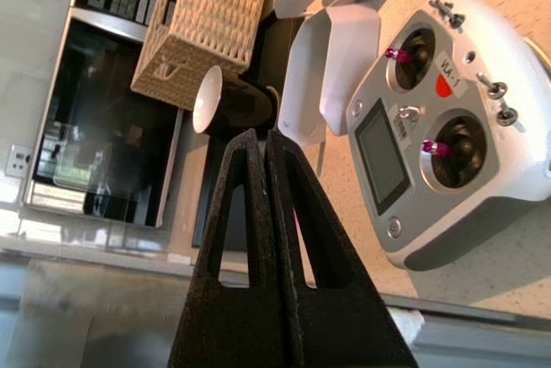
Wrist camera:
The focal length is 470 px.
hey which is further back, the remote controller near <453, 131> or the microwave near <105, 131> microwave
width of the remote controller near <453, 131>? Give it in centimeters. 15
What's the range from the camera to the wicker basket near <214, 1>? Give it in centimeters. 72
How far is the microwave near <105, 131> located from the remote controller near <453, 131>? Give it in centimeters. 78
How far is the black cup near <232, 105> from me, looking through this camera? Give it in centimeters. 60
